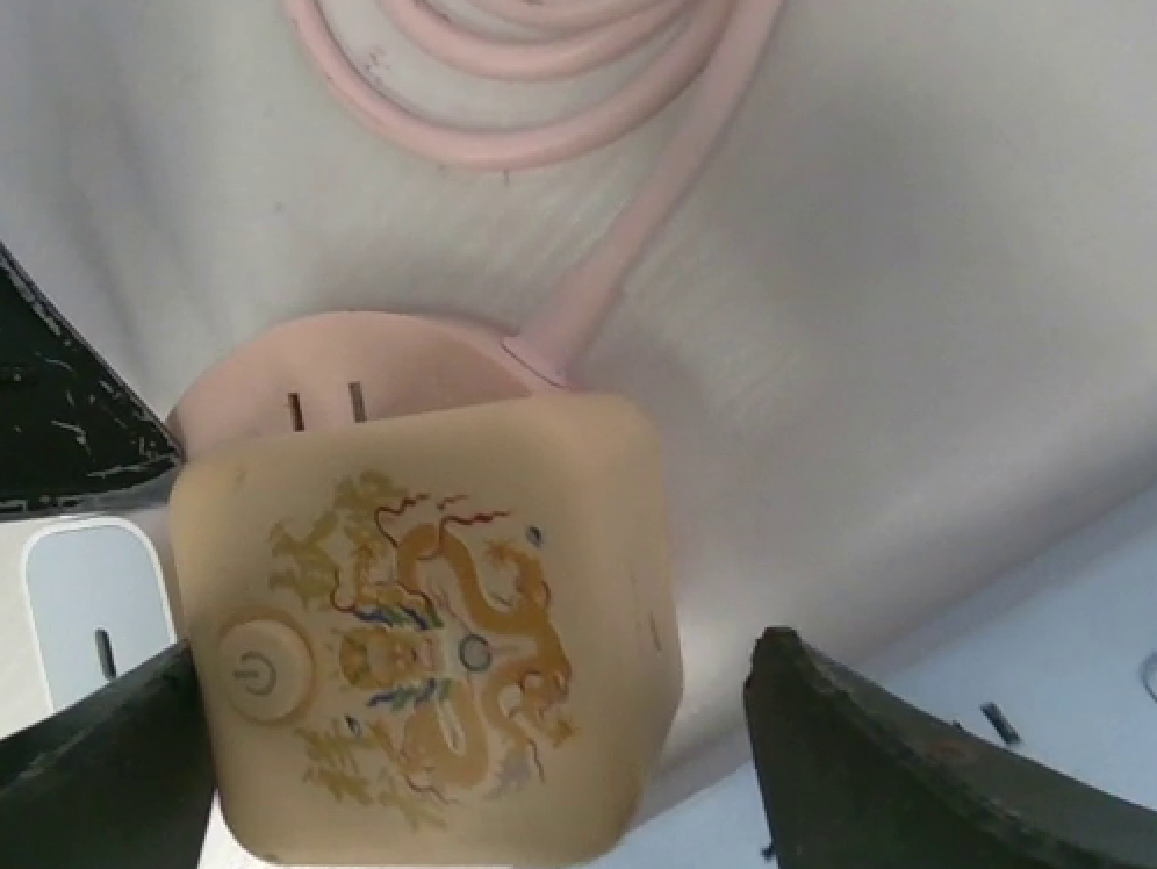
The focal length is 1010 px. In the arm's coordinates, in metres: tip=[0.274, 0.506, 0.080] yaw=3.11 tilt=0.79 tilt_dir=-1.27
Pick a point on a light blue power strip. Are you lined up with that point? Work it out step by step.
Light blue power strip: at (1114, 668)
Where the gripper would land if lowered vertically: (479, 644)
Error right in the image: about 0.091 m
Error up in the image: about -0.004 m
Image right, in the arm's axes = (cos(yaw), sin(yaw)) = (cos(3.11), sin(3.11)) = (-1.000, 0.032)
Image up, in the arm's axes = (-sin(yaw), cos(yaw)) = (-0.032, -1.000)
Move = error right * image right + error up * image up = 0.091 * (-1.000, 0.032) + (-0.004) * (-0.032, -1.000) = (-0.091, 0.007) m
New position = tip + move = (0.274, 0.506) + (-0.091, 0.007) = (0.183, 0.513) m
Distance to move = sqrt((-0.091)^2 + 0.007^2) = 0.091 m
Lined up (within 0.02 m)? 0.091 >= 0.02, so no
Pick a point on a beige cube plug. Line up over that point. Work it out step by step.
Beige cube plug: at (428, 633)
Where the gripper would land if lowered vertically: (479, 644)
Error right in the image: about 0.005 m, after correcting for the viewing angle (in raw pixels, the point is left of the landing spot)
Error up in the image: about 0.009 m
Image right, in the arm's axes = (cos(yaw), sin(yaw)) = (cos(3.11), sin(3.11)) = (-1.000, 0.032)
Image up, in the arm's axes = (-sin(yaw), cos(yaw)) = (-0.032, -1.000)
Move = error right * image right + error up * image up = 0.005 * (-1.000, 0.032) + 0.009 * (-0.032, -1.000) = (-0.005, -0.009) m
New position = tip + move = (0.274, 0.506) + (-0.005, -0.009) = (0.269, 0.497) m
Distance to move = sqrt((-0.005)^2 + (-0.009)^2) = 0.010 m
Lined up before the move (within 0.02 m)? 0.010 < 0.02, so yes
